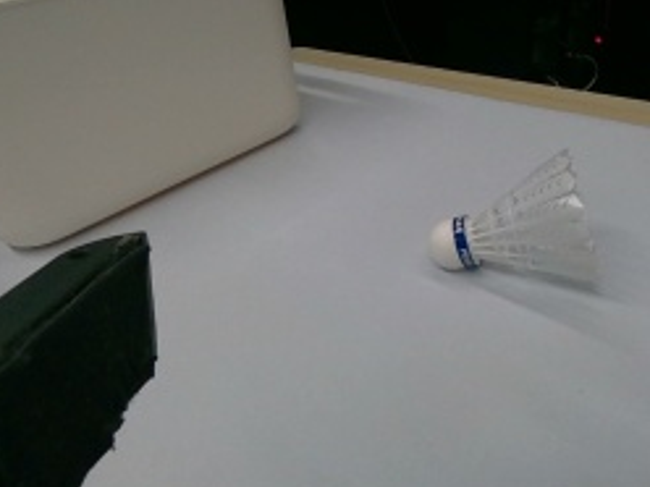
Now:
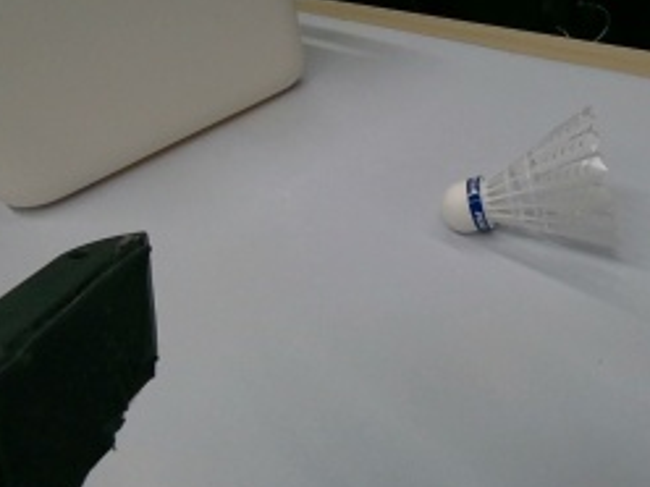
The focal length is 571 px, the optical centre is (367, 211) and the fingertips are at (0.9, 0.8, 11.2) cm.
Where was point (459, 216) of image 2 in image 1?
[446, 253]
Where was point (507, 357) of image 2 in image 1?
[492, 388]
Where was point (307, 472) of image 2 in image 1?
out of view
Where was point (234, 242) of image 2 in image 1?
[230, 279]
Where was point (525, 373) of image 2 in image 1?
[511, 403]
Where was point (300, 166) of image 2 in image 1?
[294, 207]
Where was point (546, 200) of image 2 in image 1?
[528, 236]
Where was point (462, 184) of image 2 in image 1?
[448, 223]
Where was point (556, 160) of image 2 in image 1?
[535, 198]
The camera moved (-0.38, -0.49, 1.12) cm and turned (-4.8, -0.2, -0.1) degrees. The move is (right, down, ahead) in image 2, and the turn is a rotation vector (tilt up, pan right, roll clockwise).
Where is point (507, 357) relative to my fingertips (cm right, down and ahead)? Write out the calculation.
In image 1: (492, 388)
Lens distortion: small
With the camera's turn undone = (492, 388) rotated by (4.8, 0.2, 0.1) degrees = (491, 337)
Parallax in y = 337 - 357 = -20 px
Pixels from centre = 337 - 211 = 126 px
Depth = (focal length * move down - pixels from centre * move ahead) / parallax = (571 * (-0.49) - 126 * 1.12) / (-20) = (-279.79 - 141.12) / (-20) = -420.91 / (-20) = 21.0 cm
Right of the camera = (x - centre x) * depth / focal length = (507 - 367) * 21.0 / 571 = 5.1 cm
Down from the camera = (y - centre y) * depth / focal length = (357 - 211) * 21.0 / 571 = 5.4 cm
From the fingertips = (right, down, depth) - fingertips = (5.1, 5.4, 21.0) - (0.9, 0.8, 11.2) = (4.2, 4.6, 9.8) cm
If I closed now, would that point be between the fingertips? no
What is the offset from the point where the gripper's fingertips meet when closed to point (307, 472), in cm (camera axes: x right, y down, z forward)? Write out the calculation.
In image 1: out of view, so can't triangulate
Depth ~ 19.3 cm
Right of the camera = (x - centre x) * depth / focal length = (307 - 367) * 19.3 / 571 = -2.0 cm
Down from the camera = (y - centre y) * depth / focal length = (472 - 211) * 19.3 / 571 = 8.8 cm
From the fingertips = (right, down, depth) - fingertips = (-2.0, 8.8, 19.3) - (0.9, 0.8, 11.2) = (-2.9, 8.0, 8.1) cm
If I closed now, would that point be between the fingertips? no
